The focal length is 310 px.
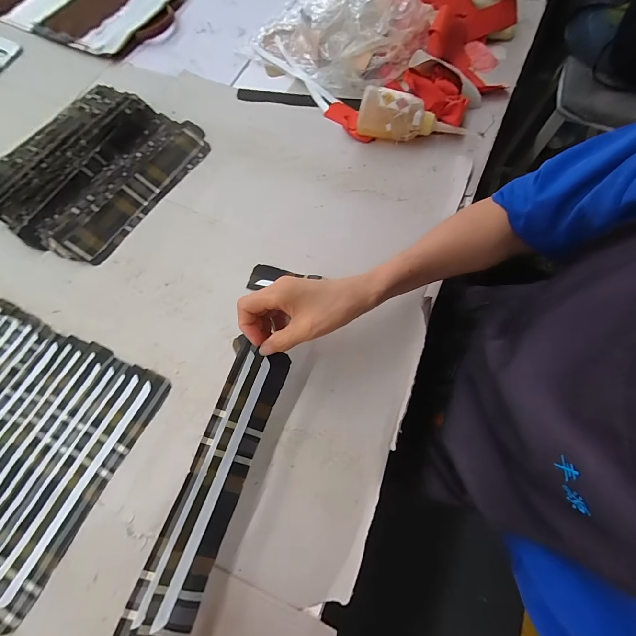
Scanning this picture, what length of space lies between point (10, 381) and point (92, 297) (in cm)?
13.3

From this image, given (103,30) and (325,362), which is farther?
(103,30)

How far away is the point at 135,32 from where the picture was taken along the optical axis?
60.7cm

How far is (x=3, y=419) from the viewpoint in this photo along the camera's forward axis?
14.43 inches

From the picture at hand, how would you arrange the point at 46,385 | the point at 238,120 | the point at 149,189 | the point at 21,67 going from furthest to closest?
the point at 21,67, the point at 238,120, the point at 149,189, the point at 46,385

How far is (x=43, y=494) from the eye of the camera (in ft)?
1.102

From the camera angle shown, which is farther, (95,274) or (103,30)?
(103,30)

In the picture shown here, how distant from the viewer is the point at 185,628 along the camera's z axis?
0.260 m

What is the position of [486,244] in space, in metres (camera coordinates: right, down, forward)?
(0.178, -0.078, 0.332)

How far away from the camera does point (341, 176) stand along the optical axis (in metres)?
0.486

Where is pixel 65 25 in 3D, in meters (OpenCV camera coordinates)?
(-0.615, -0.712, 0.763)

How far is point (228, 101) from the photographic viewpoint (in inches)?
22.16

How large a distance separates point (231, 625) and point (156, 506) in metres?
0.128

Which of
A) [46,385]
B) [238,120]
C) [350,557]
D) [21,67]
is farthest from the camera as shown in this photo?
[21,67]

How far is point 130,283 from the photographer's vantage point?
0.432 meters

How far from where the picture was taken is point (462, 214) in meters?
0.346

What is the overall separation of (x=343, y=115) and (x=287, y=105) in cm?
10.9

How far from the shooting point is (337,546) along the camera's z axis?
0.305 m

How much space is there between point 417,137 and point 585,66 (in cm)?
72.4

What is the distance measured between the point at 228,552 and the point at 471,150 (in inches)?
24.03

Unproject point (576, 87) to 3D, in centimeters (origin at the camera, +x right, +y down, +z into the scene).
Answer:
(69.0, -61.5, 83.7)

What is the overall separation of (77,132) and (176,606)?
0.631m

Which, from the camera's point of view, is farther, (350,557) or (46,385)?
(46,385)
